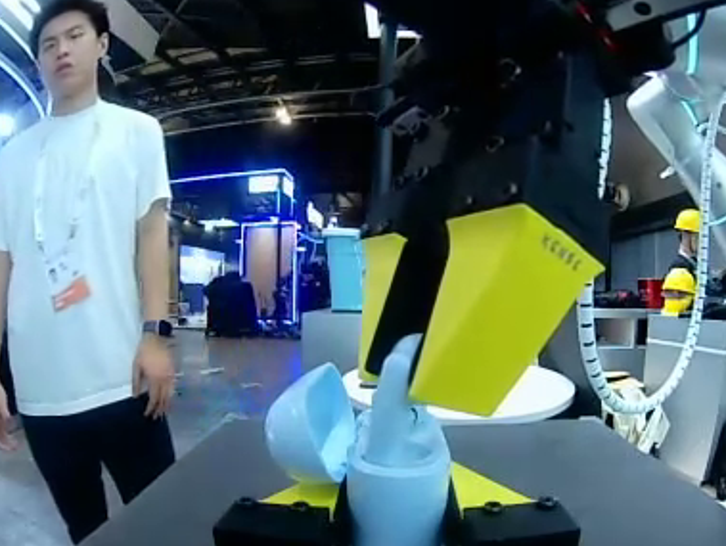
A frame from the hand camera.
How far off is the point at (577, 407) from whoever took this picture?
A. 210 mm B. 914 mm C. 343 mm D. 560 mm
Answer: B. 914 mm
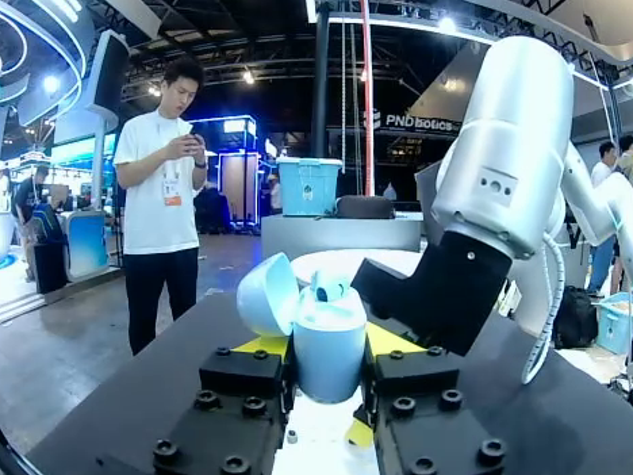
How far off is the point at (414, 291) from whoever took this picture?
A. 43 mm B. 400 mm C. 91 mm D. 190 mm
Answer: D. 190 mm
